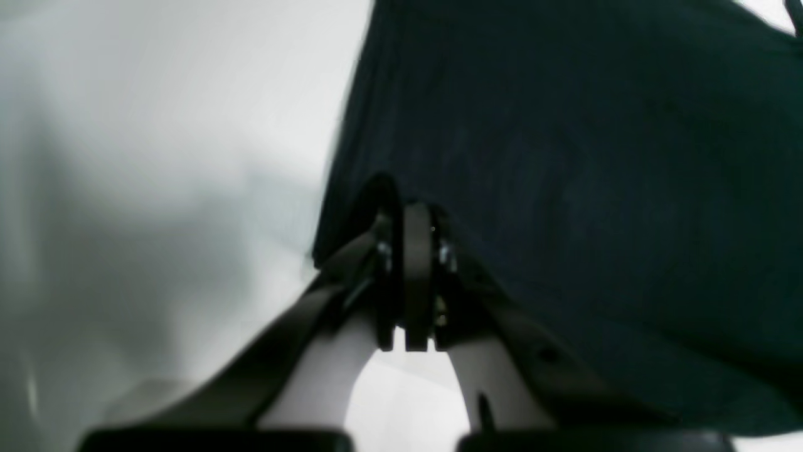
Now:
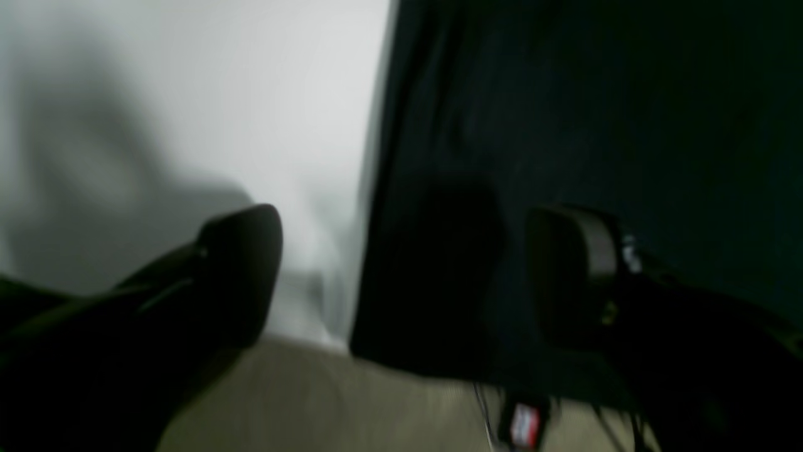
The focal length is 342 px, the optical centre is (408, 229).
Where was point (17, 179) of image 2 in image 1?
out of view
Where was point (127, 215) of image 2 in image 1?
out of view
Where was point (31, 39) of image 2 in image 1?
out of view
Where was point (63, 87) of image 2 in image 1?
out of view
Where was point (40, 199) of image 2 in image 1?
out of view
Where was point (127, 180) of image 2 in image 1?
out of view
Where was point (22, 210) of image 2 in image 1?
out of view
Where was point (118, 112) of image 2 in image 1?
out of view
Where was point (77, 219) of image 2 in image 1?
out of view
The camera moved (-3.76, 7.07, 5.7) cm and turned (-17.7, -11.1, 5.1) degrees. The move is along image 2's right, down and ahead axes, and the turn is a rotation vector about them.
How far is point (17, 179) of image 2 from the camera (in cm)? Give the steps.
In image 1: out of view, so can't triangulate
Depth by eye ~ 16.2 cm
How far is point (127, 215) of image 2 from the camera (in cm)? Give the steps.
In image 1: out of view, so can't triangulate
Depth by eye ~ 15.7 cm
